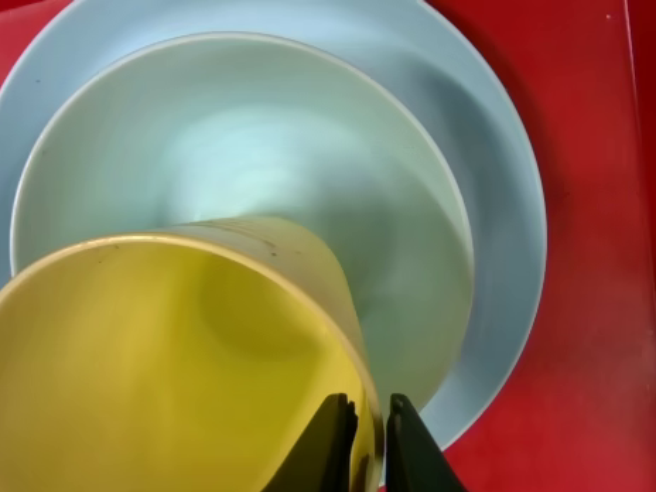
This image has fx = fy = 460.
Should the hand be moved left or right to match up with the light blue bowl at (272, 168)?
To reach the light blue bowl at (272, 168), the hand has to go left.
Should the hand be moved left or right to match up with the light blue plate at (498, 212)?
To reach the light blue plate at (498, 212), the hand has to go right.
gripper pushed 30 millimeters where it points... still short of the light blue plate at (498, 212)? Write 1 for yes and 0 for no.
1
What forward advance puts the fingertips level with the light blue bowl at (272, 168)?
Along the tool axis, the light blue bowl at (272, 168) sits beyond the tool tip by 86 millimeters.
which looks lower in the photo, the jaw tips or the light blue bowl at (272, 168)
The jaw tips are lower in the photo.
